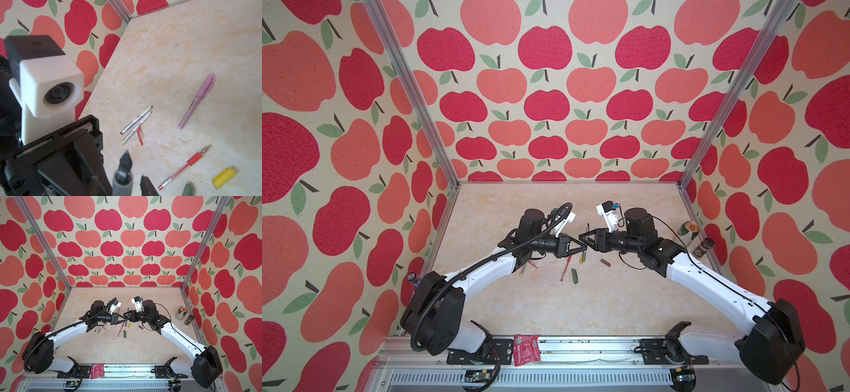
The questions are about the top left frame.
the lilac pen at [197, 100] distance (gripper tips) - 27.8 centimeters
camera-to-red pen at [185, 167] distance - 26.7 centimeters
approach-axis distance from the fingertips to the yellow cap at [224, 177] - 8.4 centimeters
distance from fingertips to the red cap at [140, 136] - 28.8 centimeters
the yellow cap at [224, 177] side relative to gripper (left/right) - Right
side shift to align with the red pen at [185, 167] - Right 13.7 centimeters
